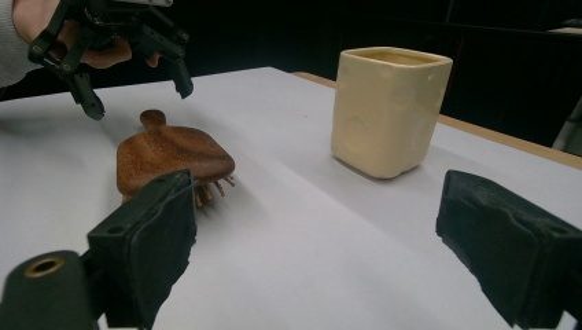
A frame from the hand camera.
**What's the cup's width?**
around 9.6 cm

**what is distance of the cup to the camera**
around 23.7 cm

